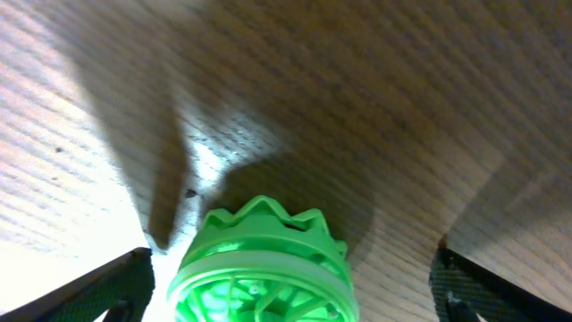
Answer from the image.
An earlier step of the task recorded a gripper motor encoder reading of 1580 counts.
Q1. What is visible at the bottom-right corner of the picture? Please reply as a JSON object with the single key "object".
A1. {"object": "dark gripper finger"}

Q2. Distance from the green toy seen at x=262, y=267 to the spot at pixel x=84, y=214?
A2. Estimated: 6.2 centimeters.

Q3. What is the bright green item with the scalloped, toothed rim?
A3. It appears to be a round plastic piece resembling a gear or a cap.

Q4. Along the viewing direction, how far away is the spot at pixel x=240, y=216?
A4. Roughly 8.1 centimeters.

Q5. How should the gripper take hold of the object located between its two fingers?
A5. The gripper should centre itself over the object and close gently and evenly on its opposite sides, so that it neither slips nor tips.

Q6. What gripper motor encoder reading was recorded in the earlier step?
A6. The recorded gripper motor encoder reading was 1580 counts.

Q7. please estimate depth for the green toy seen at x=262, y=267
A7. The green toy seen at x=262, y=267 sits about 7.0 centimeters away.

